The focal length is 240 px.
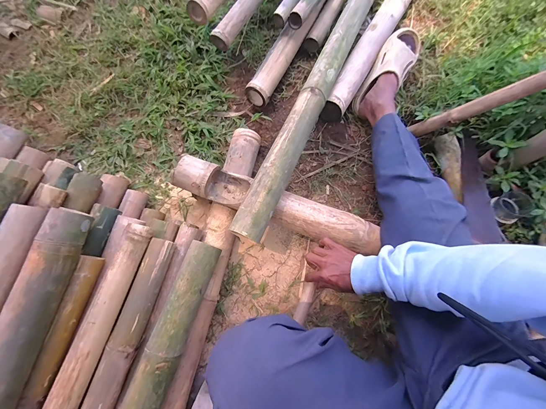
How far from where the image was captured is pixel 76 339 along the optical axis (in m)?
0.444

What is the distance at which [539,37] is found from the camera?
73.5 cm

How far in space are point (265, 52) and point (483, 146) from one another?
0.775 meters

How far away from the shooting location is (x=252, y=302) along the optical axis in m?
0.644

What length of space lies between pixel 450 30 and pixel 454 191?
1.805 ft

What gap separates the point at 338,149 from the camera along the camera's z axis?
801 mm

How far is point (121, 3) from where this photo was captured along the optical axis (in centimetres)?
92.5

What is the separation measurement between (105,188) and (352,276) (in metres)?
0.662

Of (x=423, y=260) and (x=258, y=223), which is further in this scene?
(x=258, y=223)

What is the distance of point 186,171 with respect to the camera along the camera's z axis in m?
0.577

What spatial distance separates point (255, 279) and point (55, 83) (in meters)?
0.971

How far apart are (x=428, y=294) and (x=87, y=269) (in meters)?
0.611

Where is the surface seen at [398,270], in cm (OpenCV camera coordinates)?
(21.0, 11.1, 39.8)

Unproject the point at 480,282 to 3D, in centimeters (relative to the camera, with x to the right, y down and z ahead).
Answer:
(26.3, 9.8, 30.2)

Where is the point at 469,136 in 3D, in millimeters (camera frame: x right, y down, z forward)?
(611, -213, 740)

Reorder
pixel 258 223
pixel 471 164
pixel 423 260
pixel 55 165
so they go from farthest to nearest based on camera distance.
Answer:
pixel 471 164, pixel 55 165, pixel 258 223, pixel 423 260

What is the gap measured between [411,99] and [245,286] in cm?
77.9

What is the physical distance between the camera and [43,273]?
400 mm

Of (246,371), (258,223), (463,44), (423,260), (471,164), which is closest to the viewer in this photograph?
(246,371)

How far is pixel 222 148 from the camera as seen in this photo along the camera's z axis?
0.789 m

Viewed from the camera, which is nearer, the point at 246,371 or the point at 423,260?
the point at 246,371

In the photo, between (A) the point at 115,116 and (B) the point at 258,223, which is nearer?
(B) the point at 258,223

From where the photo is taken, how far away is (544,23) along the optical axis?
0.738 meters
